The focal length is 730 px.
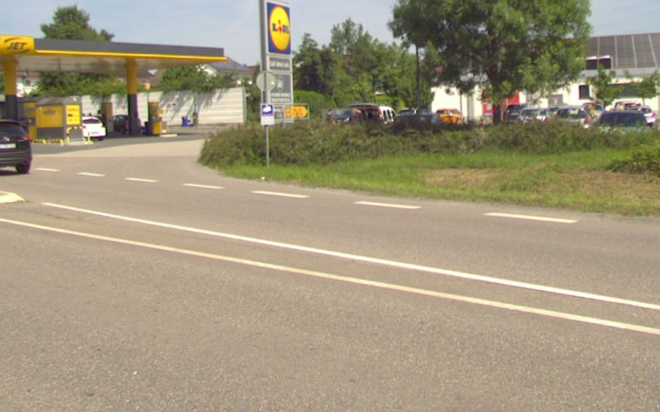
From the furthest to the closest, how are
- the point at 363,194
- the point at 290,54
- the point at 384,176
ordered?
the point at 290,54, the point at 384,176, the point at 363,194

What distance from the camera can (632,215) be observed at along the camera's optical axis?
1091cm

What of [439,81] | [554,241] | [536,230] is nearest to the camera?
[554,241]

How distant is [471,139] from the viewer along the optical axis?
66.0 ft

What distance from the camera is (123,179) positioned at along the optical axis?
21.2 m

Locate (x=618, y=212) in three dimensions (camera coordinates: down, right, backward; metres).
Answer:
(0.10, 4.39, -11.09)

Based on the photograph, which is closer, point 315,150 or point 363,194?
point 363,194

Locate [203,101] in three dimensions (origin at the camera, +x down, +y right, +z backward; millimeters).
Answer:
(-9234, -11456, -66407)

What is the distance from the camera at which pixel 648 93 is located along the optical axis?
51.2 metres

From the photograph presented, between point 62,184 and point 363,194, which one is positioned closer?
point 363,194

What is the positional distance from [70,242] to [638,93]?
165ft

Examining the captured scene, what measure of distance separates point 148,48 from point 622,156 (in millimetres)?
36342

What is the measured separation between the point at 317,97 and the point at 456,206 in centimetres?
6561

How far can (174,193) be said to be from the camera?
16468 millimetres

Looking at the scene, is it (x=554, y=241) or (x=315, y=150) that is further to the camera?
(x=315, y=150)

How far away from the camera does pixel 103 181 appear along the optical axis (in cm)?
2033

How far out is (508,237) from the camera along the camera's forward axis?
30.2 feet

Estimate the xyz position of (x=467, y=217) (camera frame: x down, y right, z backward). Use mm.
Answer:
(159, 2070, -11083)

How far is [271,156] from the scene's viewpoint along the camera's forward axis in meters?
22.2

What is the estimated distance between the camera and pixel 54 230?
1063 centimetres

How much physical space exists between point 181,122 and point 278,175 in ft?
164

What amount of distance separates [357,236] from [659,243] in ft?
11.9

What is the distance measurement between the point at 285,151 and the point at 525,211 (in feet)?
36.5
